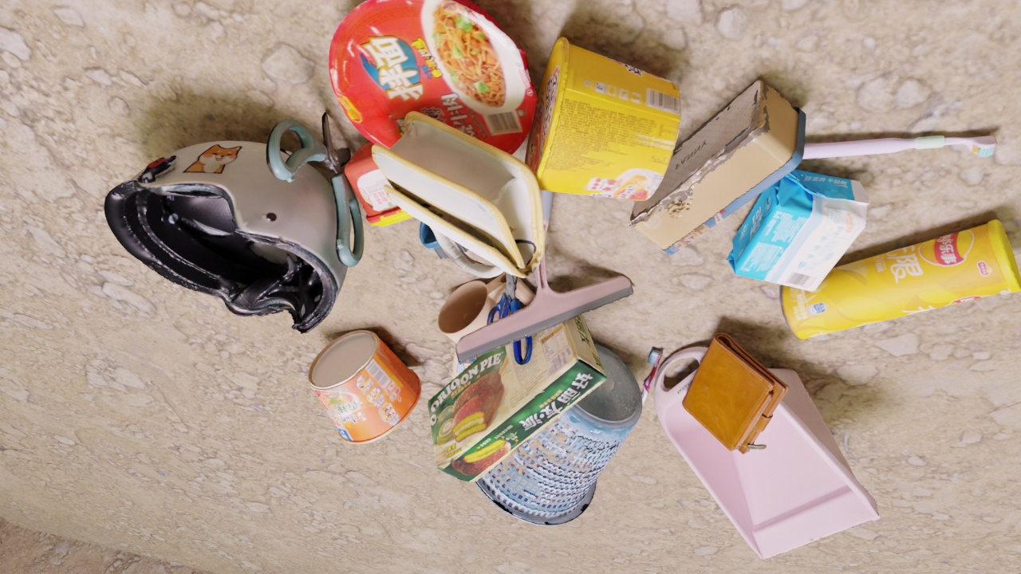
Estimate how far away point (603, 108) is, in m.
0.60
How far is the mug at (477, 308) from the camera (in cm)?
96.2
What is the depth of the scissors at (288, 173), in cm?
75.0
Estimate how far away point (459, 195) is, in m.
0.66
